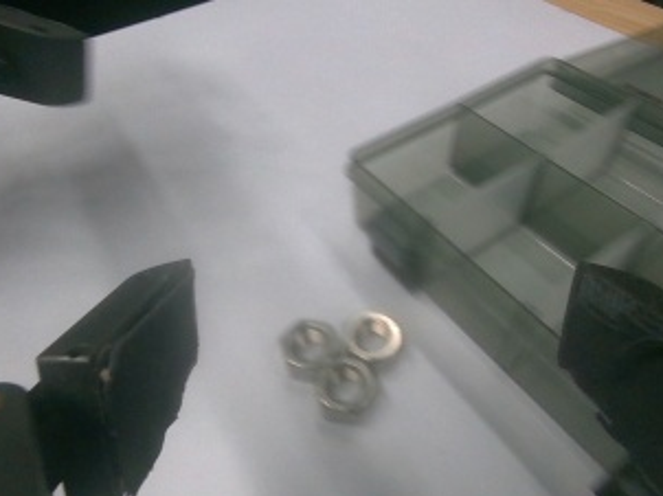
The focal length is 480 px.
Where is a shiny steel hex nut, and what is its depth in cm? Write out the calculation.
Location: (312, 345)
Edge pixels: (287, 363), (334, 330)
Size in pixels = √((334 - 287)² + (363 - 330)²) = 57 px
Physical size ≈ 2.2 cm
Depth = focal length · physical size / size in pixels = 480 · 2.2 / 57 = 18.5 cm
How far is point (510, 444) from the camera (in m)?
0.164
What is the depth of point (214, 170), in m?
0.265
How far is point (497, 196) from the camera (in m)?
0.193
